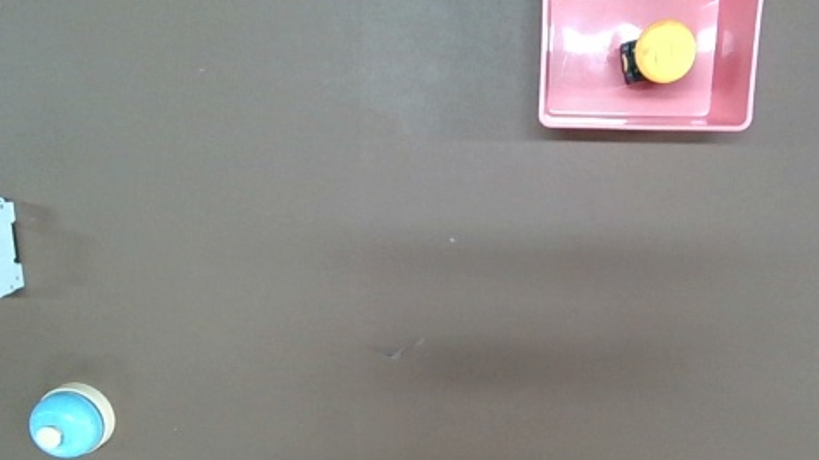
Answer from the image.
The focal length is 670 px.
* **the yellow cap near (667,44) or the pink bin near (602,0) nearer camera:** the yellow cap
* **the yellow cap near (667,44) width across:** 4 cm
